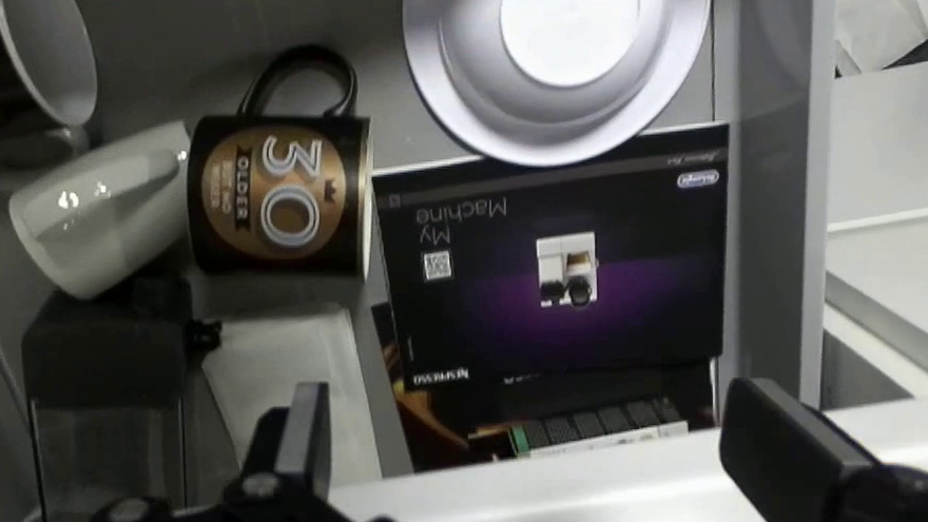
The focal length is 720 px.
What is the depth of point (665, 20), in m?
0.379
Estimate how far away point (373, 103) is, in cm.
42.1
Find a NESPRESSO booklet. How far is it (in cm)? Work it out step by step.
Pixel: (555, 265)
Opposite edges: (388, 285), (724, 240)
Size in the image = sqrt((724 - 388)^2 + (285 - 240)^2) = 339 px
True size: about 20.8 cm
Distance from the camera = focal length * true size / size in the image = 720 * 20.8 / 339 = 44.2 cm
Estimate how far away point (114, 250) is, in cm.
39.8
